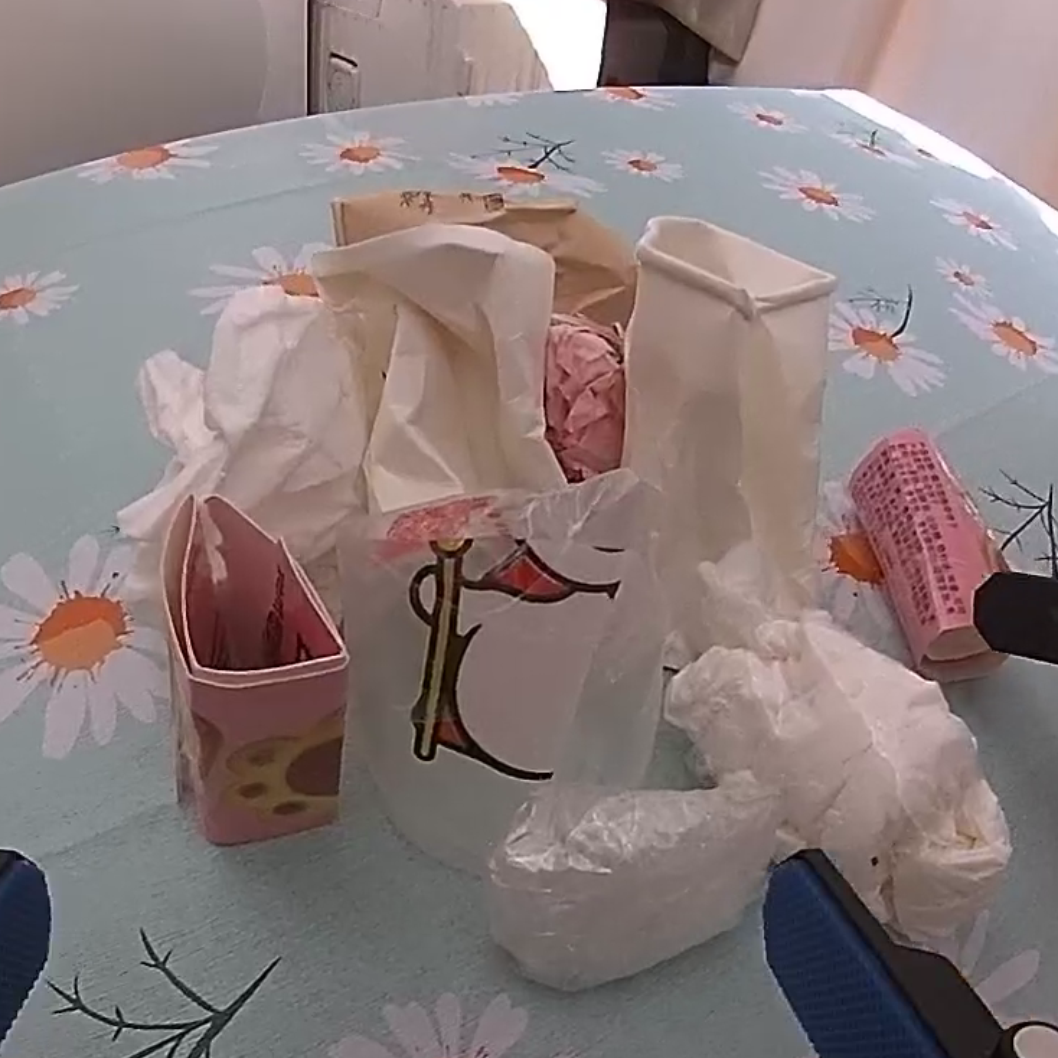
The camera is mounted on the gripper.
width of the open pink carton?
(A) 1.0 inches
(B) 1.5 inches
A
Which object has the greater depth, the white chair or the white plastic bag?
(A) the white plastic bag
(B) the white chair
B
